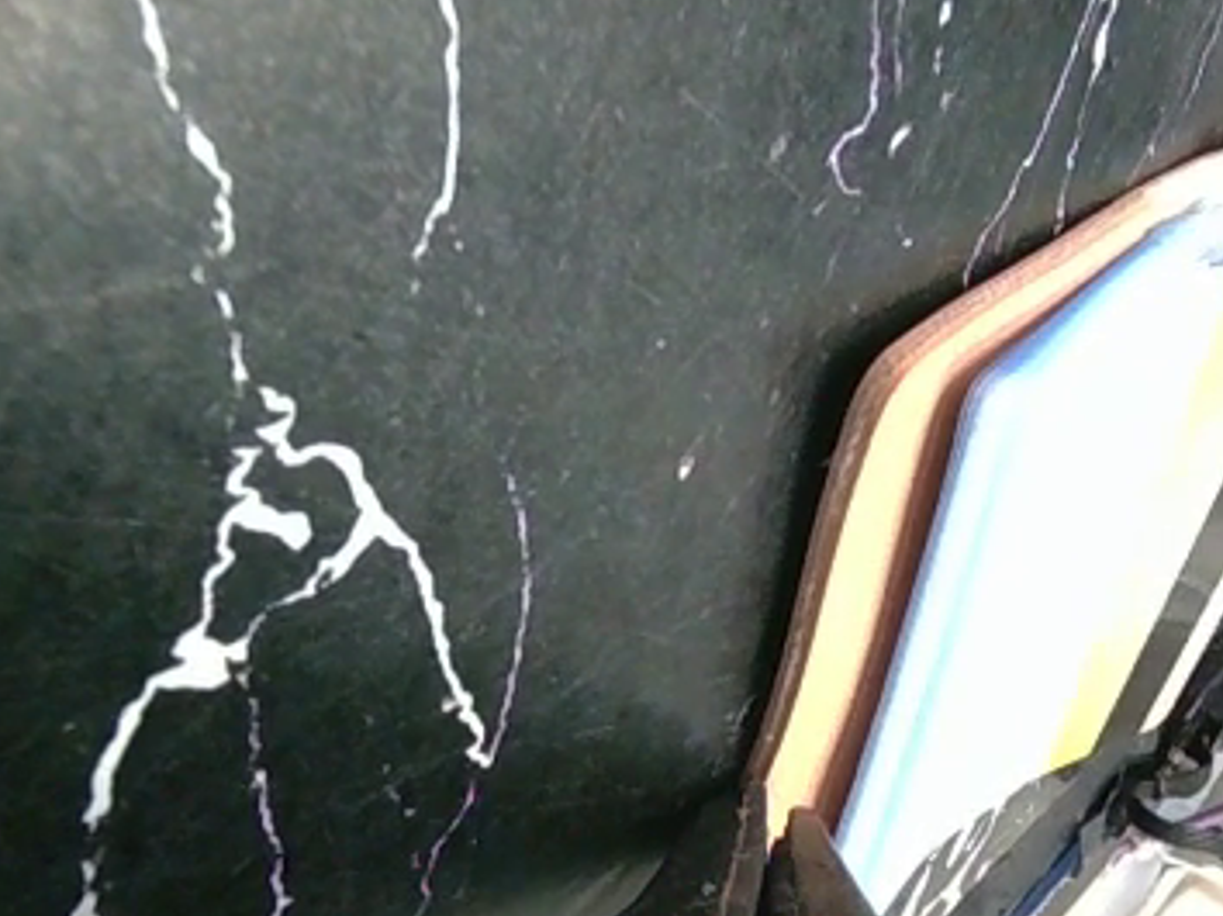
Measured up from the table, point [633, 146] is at 0 inches.
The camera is 2 inches above the table.
